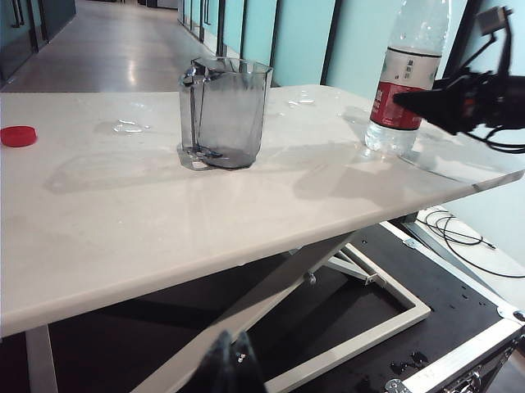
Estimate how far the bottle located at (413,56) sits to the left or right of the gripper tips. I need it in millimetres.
173 mm right.
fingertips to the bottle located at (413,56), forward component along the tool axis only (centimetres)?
40.1 cm.
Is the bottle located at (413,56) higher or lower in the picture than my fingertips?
Higher.
